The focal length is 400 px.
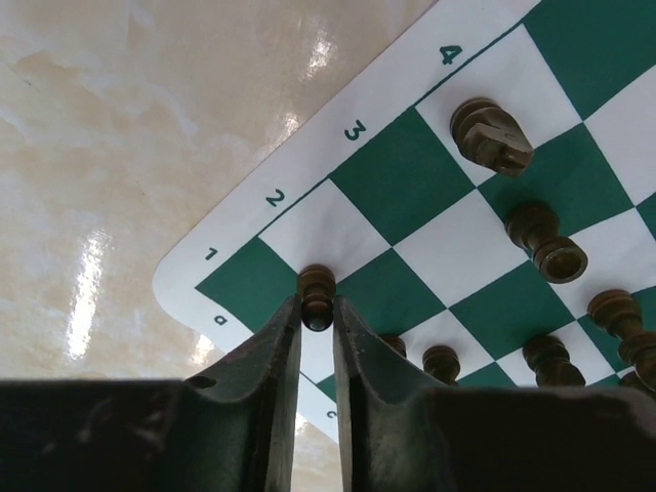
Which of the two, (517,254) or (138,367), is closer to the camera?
(517,254)

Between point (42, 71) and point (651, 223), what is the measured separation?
21.8 centimetres

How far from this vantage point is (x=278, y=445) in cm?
6.8

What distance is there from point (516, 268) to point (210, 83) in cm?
12.9

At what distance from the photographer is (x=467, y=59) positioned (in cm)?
12.1

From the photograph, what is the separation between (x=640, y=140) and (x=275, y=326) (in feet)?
0.422

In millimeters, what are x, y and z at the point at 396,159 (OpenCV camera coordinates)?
(23, -31, 138)

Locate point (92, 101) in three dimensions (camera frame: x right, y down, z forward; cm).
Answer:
(-8.2, -5.2, 13.9)

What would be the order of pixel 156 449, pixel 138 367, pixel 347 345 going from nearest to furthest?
1. pixel 156 449
2. pixel 347 345
3. pixel 138 367

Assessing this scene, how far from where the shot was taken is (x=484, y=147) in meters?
0.100

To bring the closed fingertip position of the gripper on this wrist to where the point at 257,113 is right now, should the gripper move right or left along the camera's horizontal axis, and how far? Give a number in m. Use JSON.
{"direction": "left", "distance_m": 0.020}

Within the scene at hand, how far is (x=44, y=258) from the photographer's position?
17.3cm

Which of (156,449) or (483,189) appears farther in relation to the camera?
(483,189)

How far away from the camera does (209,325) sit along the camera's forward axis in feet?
0.594

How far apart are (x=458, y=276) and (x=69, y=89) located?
0.157m

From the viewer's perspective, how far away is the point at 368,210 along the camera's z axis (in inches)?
5.82

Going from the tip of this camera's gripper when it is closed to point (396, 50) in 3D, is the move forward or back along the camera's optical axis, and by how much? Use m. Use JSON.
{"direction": "back", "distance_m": 0.026}

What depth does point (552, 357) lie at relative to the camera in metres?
0.159

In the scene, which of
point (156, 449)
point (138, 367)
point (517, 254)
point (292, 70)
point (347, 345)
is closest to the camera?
point (156, 449)

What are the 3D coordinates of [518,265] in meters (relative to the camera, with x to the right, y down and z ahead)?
(0.073, 0.006, 0.153)

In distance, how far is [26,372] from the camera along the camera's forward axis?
0.210 m

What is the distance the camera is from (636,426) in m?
0.032

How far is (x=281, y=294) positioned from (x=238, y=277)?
0.019 meters

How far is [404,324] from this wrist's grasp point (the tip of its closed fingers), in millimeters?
44

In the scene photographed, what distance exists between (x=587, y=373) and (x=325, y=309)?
0.406 ft

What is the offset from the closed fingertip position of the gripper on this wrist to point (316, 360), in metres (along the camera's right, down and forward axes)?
(-0.002, 0.031, 0.036)

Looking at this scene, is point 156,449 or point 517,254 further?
point 517,254
